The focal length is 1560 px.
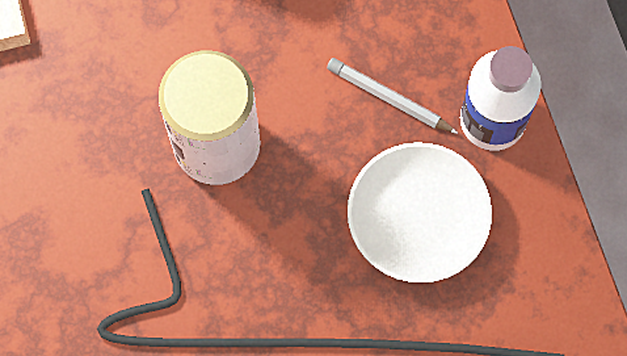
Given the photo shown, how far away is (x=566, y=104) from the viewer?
1.861 m

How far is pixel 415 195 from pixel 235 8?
0.206 metres

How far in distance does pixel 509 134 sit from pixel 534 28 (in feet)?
2.462

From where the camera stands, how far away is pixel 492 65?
1.091 metres

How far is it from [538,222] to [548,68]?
28.30 inches

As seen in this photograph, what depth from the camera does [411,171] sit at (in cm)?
118.8

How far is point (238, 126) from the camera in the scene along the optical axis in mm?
1079

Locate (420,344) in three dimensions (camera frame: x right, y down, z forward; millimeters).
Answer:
(79, 123, 1151)

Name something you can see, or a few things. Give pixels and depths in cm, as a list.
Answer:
- can [210,116]: 107.8 cm
- bottle [500,99]: 110.7 cm
- pencil [388,95]: 120.0 cm

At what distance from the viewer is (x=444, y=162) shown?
118.2 cm

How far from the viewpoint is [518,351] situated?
1.150 metres

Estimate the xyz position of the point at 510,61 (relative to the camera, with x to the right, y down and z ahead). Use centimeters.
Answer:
(13.8, -8.2, 109.1)

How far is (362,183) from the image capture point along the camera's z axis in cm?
117.5

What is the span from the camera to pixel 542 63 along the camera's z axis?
6.151 ft

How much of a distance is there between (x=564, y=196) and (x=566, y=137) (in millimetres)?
674
